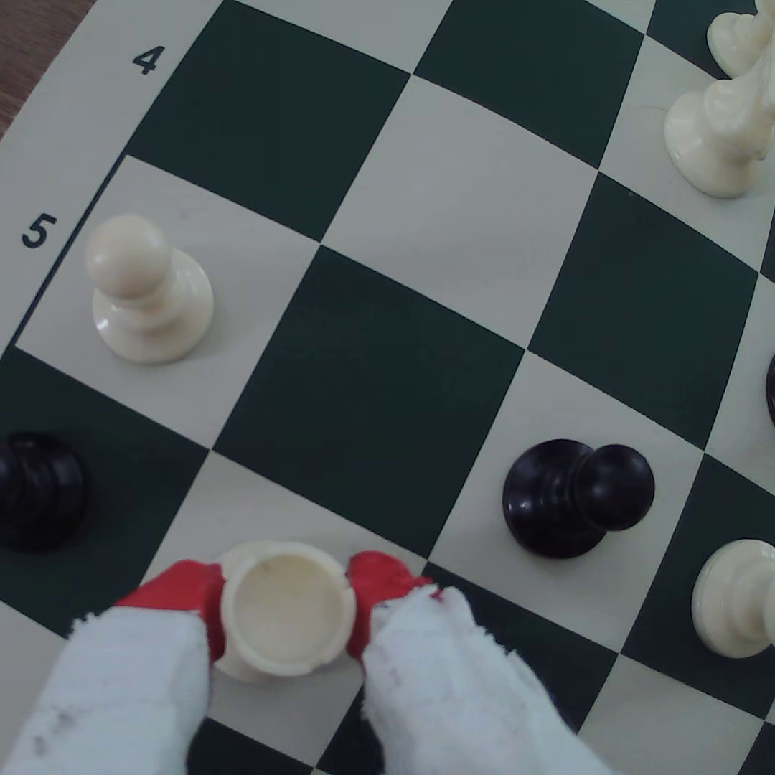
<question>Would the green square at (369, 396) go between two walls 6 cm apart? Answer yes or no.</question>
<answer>yes</answer>
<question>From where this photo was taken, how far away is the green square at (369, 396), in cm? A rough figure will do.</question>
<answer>I'd estimate 14 cm.</answer>
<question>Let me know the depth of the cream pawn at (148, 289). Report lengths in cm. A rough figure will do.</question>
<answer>12 cm or so.</answer>
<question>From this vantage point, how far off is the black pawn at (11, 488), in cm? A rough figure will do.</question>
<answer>About 11 cm from the camera.</answer>
